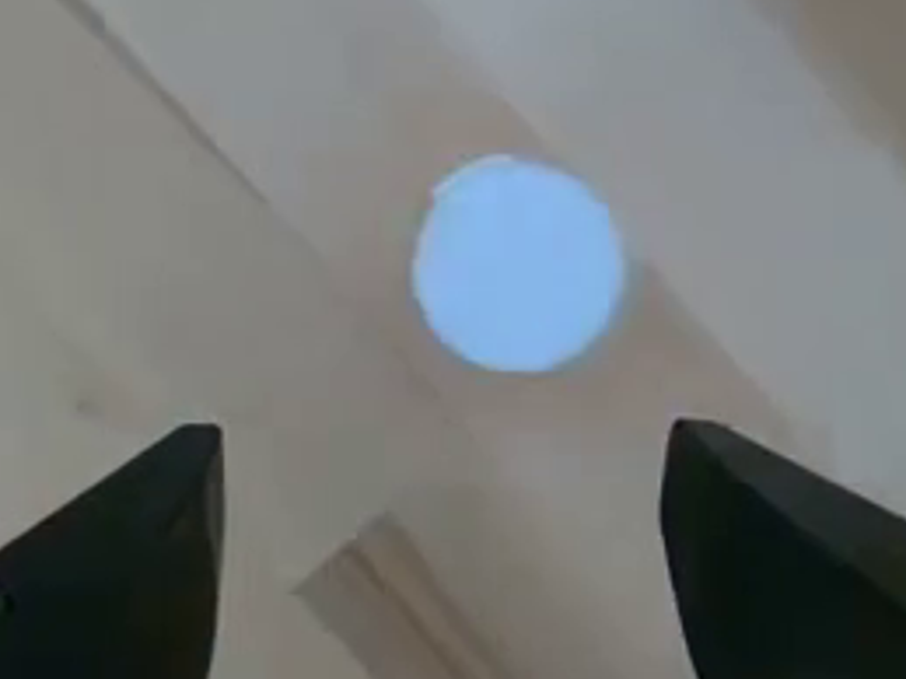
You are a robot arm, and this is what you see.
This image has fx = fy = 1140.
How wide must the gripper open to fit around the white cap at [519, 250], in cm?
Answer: 2.6 cm.
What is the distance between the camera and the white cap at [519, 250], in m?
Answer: 0.144 m.
